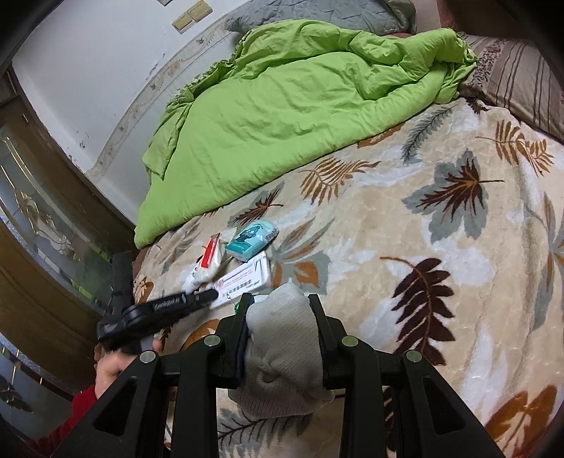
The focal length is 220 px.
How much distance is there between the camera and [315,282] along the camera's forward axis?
9.51 inches

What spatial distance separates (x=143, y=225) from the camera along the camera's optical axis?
0.696 meters

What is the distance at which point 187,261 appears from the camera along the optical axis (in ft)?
1.476

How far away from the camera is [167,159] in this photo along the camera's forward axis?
0.609 meters

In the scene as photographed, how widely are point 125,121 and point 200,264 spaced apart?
3.277 feet

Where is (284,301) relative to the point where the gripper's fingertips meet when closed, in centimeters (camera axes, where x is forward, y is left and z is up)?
(-3.3, -0.1, 1.0)

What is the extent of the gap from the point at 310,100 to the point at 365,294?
500 mm

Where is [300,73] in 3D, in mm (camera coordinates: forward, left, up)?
(456, -60, 465)

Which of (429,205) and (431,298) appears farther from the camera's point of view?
(429,205)

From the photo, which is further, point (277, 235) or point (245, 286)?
point (277, 235)

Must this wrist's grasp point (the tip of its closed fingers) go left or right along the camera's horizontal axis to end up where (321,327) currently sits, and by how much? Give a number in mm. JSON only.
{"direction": "right", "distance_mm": 17}

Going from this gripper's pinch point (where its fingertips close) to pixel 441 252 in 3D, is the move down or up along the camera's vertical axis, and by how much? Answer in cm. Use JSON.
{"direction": "up", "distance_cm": 2.8}

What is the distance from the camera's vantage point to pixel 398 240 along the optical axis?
20.9 cm

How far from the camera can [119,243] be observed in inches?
40.23

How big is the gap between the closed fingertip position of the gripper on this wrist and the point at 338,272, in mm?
120

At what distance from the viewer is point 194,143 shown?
1.857 feet

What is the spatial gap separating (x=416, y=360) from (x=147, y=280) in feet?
2.087

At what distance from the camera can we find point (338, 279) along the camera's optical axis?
0.223 m

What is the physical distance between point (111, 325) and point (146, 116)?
1021 mm

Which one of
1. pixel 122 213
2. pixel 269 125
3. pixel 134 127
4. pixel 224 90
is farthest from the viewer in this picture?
pixel 122 213

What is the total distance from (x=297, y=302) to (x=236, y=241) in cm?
24.0

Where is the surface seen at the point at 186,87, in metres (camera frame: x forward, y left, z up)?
(0.548, 0.315, 0.530)

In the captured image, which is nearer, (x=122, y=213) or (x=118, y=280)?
(x=118, y=280)

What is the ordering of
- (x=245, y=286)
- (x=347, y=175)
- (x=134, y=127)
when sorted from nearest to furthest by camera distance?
(x=245, y=286) < (x=347, y=175) < (x=134, y=127)

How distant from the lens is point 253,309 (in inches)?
3.77

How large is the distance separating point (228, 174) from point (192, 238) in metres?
0.189

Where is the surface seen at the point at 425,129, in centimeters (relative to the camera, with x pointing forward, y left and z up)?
(30.1, -28.2, 21.9)
